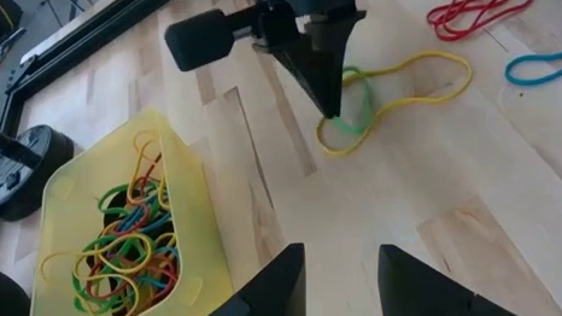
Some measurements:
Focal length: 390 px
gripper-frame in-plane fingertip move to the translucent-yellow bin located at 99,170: left 20 cm / down 5 cm
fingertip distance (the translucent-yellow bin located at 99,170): 32 cm
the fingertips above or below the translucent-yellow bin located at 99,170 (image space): below
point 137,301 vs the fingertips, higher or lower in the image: lower
